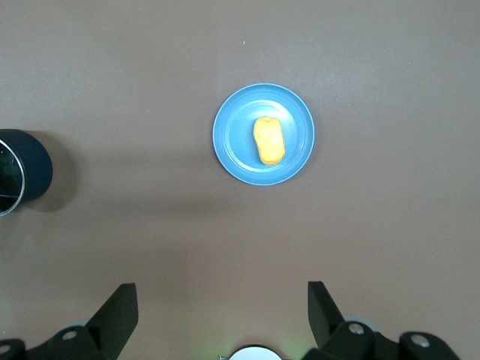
Q: Estimate the sideways and vertical offset of the potato from the gripper's line of sight. Use a full sentence.
A: Centering the claw on the potato means moving it 6.4 cm to the right and 9.1 cm up.
Q: How far must you still advance to be level with the plate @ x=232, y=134? Use a full sentence.
A: Along the gripper's pointing direction, the plate lies ahead of the fingertips by 43.4 cm.
Q: What distance along the pointing axis separates the jaws from the potato? Use a full sentence.
A: Looking down the gripper's axis, the fingertips are behind the potato by 38.7 cm.
